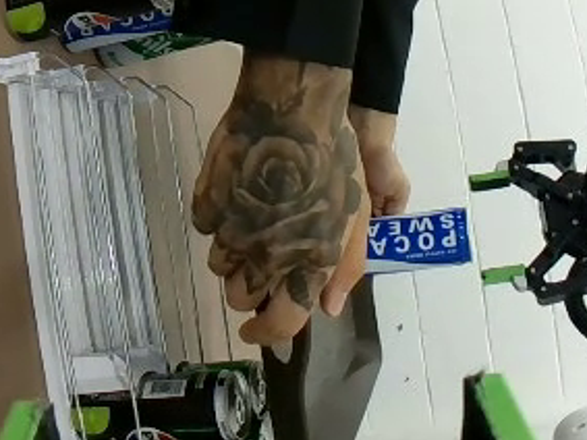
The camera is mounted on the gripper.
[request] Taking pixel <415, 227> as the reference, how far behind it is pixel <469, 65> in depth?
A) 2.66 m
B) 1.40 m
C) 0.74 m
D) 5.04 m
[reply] B) 1.40 m
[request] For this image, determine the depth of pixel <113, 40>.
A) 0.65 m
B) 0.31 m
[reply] A) 0.65 m
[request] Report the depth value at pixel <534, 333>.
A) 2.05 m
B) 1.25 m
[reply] A) 2.05 m
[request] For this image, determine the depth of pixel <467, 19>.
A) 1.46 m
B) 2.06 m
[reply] B) 2.06 m
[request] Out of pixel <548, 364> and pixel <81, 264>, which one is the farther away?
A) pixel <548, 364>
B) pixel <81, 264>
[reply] A) pixel <548, 364>
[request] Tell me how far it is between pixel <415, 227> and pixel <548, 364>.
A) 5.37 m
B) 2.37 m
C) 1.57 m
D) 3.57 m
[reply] C) 1.57 m
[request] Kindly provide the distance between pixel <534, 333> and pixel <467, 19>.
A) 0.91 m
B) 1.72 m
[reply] A) 0.91 m
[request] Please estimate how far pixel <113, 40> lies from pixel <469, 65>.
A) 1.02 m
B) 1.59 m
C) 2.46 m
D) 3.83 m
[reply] B) 1.59 m
